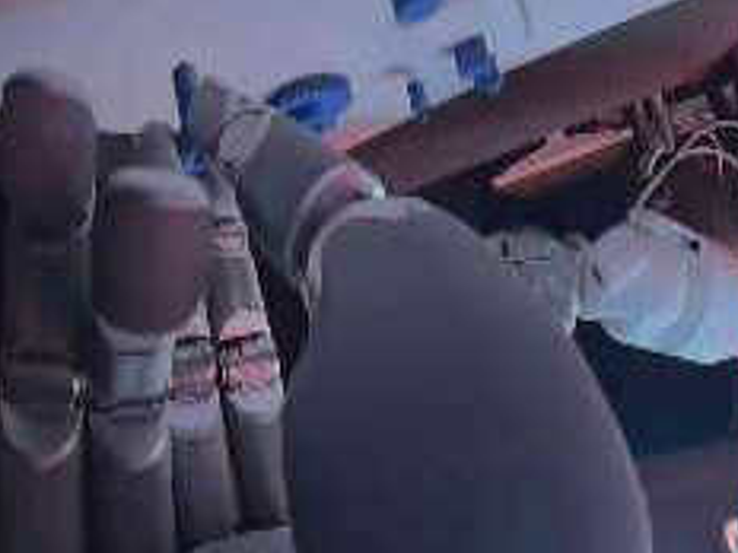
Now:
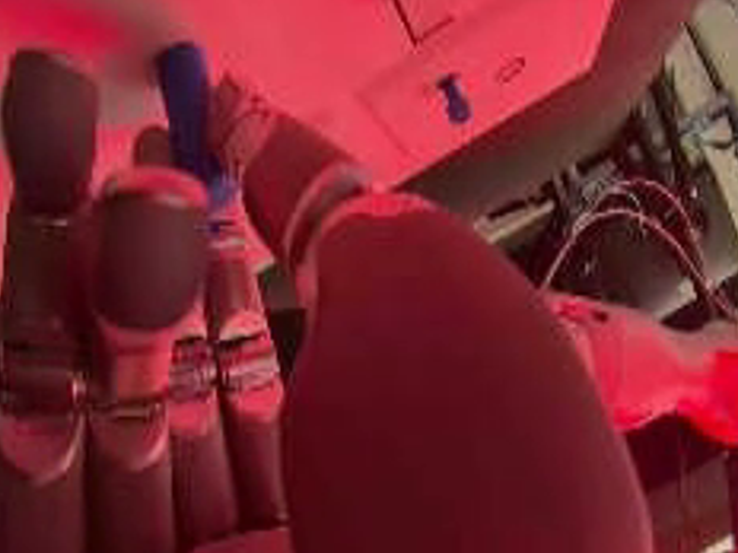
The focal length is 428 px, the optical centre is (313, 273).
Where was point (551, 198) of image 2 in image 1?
[631, 125]
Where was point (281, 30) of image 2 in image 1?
out of view
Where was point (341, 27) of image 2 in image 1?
out of view
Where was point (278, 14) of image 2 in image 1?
out of view
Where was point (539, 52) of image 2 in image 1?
out of view
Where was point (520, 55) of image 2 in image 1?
out of view
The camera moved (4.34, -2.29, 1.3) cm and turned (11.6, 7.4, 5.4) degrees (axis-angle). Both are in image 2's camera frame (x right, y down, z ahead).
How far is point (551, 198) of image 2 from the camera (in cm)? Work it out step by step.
Same point in image 1: (631, 125)
Lens distortion: too large to triangulate
Estimated depth ~ 149.7 cm
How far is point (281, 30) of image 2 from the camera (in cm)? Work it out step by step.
Same point in image 1: out of view, so can't triangulate
Estimated depth ~ 14.4 cm
